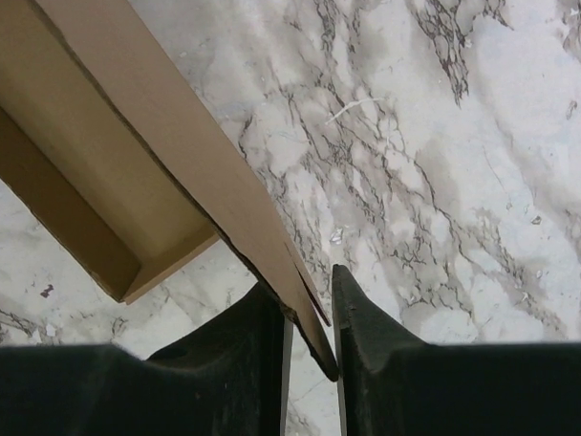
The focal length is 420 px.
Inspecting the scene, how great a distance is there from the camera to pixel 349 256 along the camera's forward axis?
277 mm

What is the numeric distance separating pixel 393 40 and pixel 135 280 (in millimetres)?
211

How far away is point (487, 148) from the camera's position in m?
0.268

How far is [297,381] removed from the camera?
29.4cm

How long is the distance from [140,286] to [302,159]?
121 mm

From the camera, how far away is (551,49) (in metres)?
0.257

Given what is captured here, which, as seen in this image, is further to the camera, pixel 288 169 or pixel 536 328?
pixel 536 328

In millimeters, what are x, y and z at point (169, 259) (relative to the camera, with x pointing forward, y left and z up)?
(252, 71, -25)

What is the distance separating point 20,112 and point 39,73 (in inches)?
0.96

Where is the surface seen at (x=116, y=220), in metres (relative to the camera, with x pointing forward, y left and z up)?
(0.256, 0.103, -0.001)

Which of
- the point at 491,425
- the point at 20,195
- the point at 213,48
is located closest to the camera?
the point at 491,425

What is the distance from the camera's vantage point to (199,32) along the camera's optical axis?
24.2 cm

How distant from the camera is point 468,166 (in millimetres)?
269

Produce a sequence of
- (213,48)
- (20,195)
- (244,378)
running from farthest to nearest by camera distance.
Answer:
1. (213,48)
2. (20,195)
3. (244,378)

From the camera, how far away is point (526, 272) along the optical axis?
289 mm

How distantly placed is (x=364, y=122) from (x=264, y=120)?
0.205ft

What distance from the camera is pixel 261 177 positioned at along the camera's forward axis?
0.262 meters

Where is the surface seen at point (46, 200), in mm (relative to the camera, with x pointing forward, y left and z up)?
(232, 129, 9)

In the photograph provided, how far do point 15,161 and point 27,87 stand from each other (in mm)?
42

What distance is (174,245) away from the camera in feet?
0.854

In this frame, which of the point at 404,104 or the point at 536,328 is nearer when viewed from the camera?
the point at 404,104

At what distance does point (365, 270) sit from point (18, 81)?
0.756 feet

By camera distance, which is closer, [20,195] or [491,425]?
[491,425]
